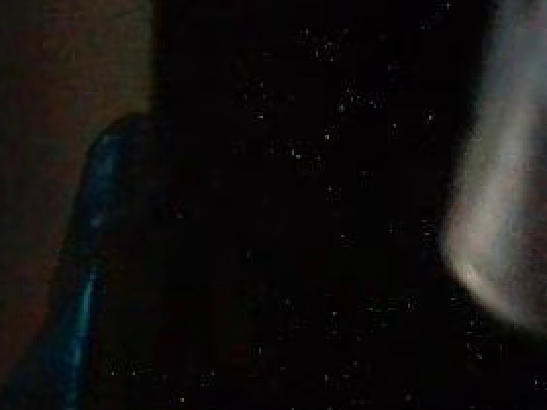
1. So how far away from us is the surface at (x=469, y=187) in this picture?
Approx. 65 millimetres
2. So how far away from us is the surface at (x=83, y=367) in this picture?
Approx. 63 millimetres
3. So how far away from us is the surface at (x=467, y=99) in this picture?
Approx. 63 millimetres
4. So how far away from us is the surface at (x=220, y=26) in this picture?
Approx. 62 millimetres
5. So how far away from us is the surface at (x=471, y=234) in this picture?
Approx. 65 millimetres
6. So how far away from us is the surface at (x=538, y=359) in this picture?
Approx. 64 millimetres
